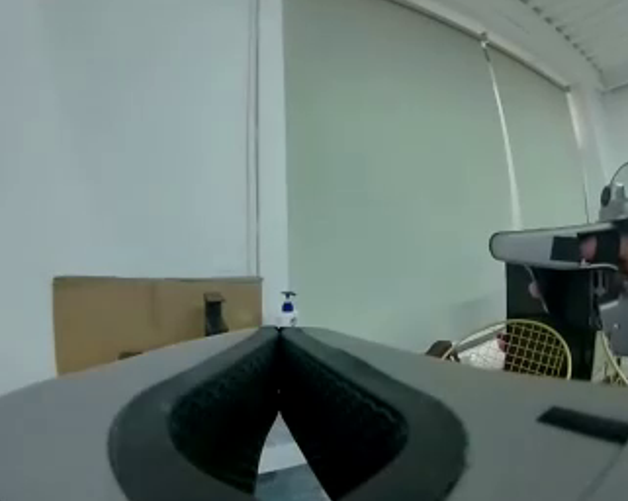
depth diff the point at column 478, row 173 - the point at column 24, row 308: 1.13 m
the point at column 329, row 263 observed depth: 1.31 m
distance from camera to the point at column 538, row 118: 2.29 m
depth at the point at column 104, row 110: 0.72 m
